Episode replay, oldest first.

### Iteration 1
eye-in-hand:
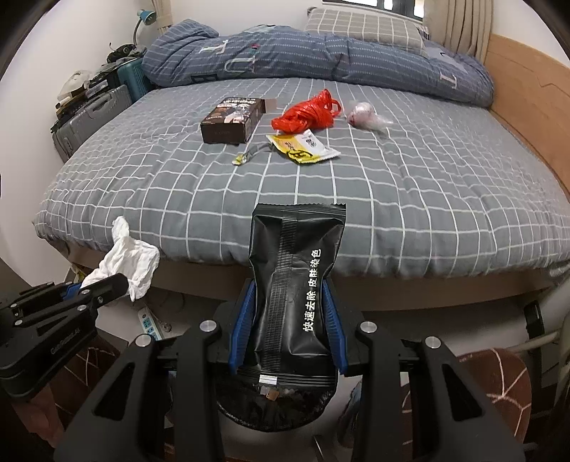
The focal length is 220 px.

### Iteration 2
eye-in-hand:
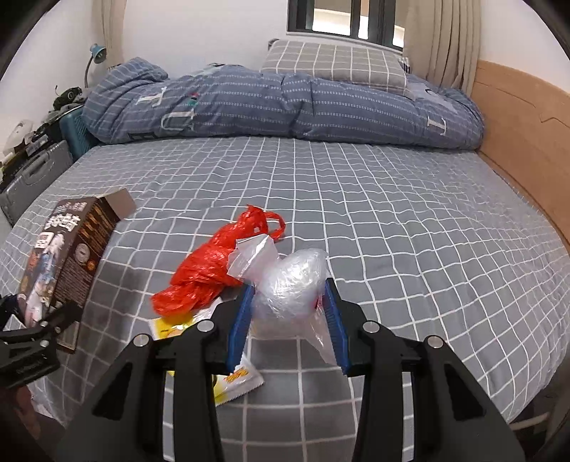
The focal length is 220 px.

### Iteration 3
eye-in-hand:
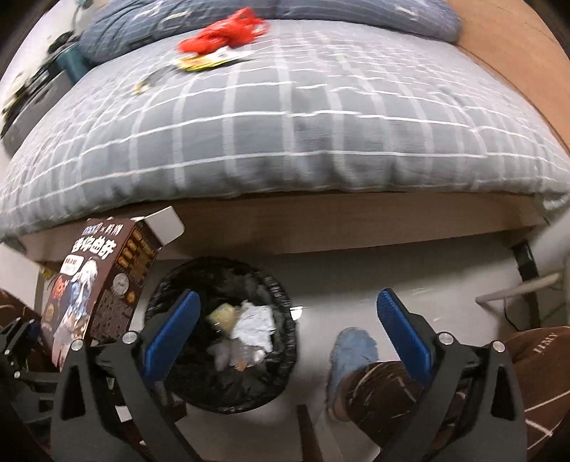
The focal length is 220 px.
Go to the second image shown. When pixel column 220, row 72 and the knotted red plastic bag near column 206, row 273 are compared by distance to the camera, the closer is the knotted red plastic bag near column 206, row 273.

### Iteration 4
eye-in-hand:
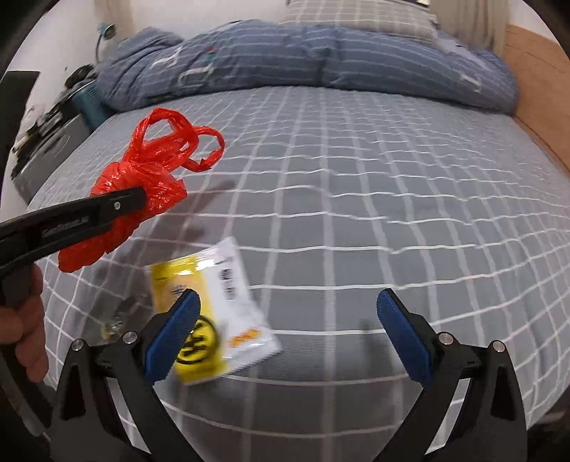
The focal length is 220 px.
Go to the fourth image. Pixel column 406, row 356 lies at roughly 7.0 cm from the camera.
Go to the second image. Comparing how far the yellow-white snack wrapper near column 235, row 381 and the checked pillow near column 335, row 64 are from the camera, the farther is the checked pillow.
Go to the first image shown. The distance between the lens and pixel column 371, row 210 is 26.3 cm.
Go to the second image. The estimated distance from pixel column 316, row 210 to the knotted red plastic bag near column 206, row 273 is 22.7 cm.
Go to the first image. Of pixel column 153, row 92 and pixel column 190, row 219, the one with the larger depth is pixel column 153, row 92.
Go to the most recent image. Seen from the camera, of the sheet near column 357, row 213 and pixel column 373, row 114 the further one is pixel column 373, row 114.
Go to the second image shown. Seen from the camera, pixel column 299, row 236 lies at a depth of 32.0 cm.
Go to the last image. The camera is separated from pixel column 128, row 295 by 16.4 cm.
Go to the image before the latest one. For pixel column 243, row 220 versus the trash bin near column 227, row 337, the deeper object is the trash bin near column 227, row 337.
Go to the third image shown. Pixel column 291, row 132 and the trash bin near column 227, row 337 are 51.1 cm apart.
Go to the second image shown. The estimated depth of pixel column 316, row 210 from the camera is 37.6 cm.
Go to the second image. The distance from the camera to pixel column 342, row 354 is 6.6 cm.
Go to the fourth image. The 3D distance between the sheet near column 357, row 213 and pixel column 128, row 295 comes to 24.3 cm.
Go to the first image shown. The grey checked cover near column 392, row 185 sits 29.0 cm from the camera.
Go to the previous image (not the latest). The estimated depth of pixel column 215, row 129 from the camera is 15.9 cm.
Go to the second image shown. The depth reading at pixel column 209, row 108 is 60.0 cm.
